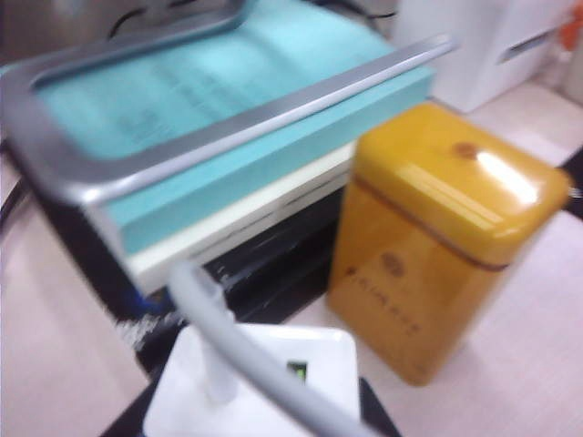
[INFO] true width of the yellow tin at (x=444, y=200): 0.076 m
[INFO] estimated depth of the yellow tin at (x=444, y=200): 0.161 m
